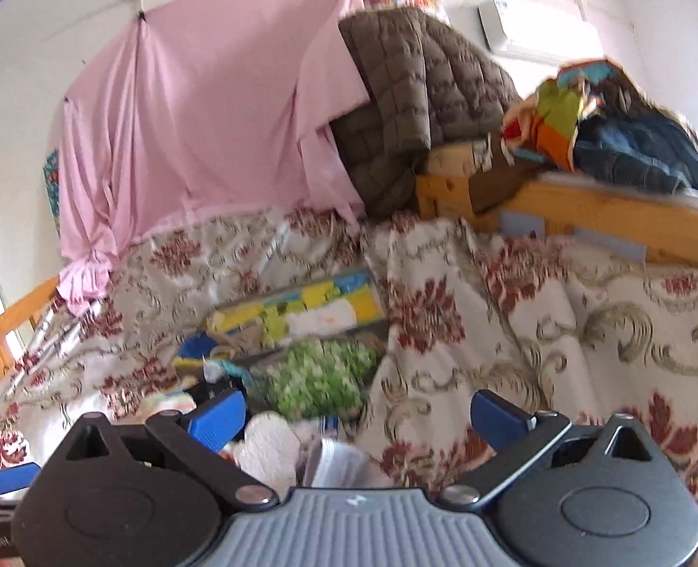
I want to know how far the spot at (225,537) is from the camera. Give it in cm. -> The spot at (225,537) sits about 4.3cm away.
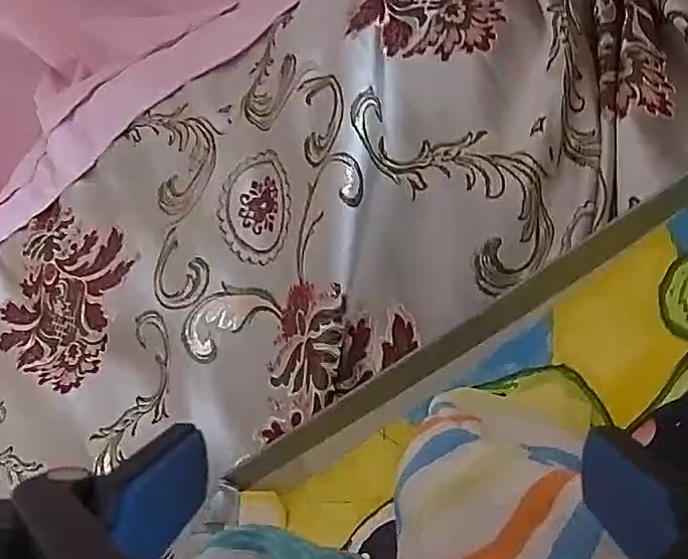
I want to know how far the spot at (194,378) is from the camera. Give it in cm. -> The spot at (194,378) sits about 46.4cm away.
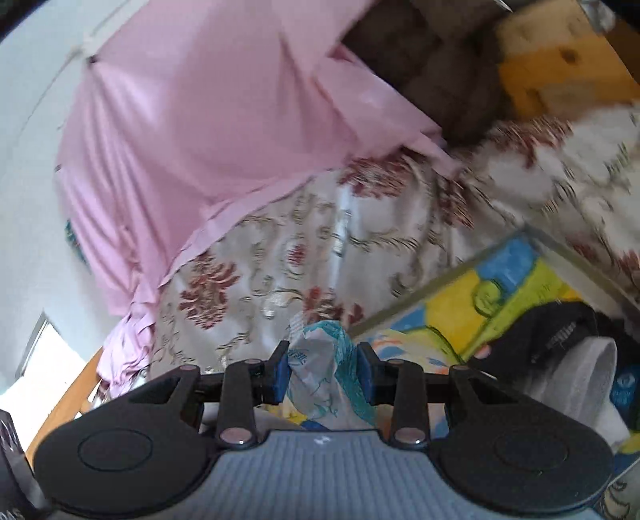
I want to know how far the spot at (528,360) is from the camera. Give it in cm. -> The spot at (528,360) sits about 13.2cm away.
